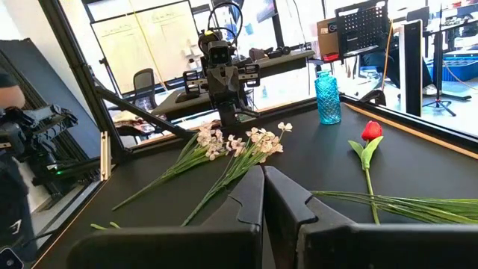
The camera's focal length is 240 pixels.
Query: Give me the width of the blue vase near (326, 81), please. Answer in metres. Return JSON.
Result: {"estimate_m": 0.054}
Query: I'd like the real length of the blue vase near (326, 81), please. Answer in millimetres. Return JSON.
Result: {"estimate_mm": 134}
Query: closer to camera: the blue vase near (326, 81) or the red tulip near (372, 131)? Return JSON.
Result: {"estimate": "red tulip"}
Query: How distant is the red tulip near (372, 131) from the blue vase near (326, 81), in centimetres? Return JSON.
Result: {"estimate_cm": 18.3}
